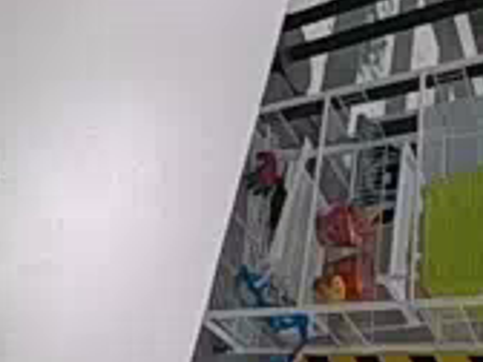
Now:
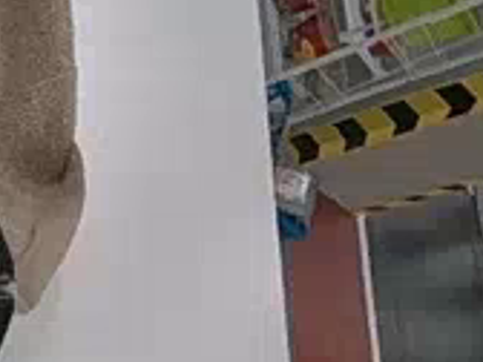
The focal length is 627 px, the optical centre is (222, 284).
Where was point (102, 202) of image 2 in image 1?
out of view
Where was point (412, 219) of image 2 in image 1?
out of view
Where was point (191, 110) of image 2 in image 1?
out of view
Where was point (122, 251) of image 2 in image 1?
out of view
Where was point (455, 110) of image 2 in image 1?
out of view
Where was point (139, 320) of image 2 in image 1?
out of view
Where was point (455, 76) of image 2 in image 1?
out of view
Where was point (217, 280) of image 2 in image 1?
out of view
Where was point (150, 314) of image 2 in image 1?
out of view
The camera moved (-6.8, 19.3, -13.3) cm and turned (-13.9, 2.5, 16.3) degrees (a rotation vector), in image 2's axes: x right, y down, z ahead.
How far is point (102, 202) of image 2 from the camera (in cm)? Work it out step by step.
Same point in image 1: out of view, so can't triangulate
Estimated depth ~ 33.1 cm
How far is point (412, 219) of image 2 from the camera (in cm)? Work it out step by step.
Same point in image 1: out of view, so can't triangulate
Estimated depth ~ 407.2 cm
